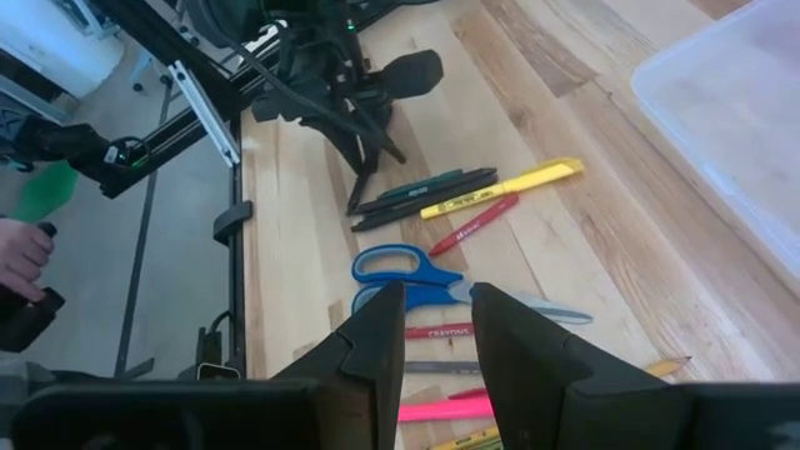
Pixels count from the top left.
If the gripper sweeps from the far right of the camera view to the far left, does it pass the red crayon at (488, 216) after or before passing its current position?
before
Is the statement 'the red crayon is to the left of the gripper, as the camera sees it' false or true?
false
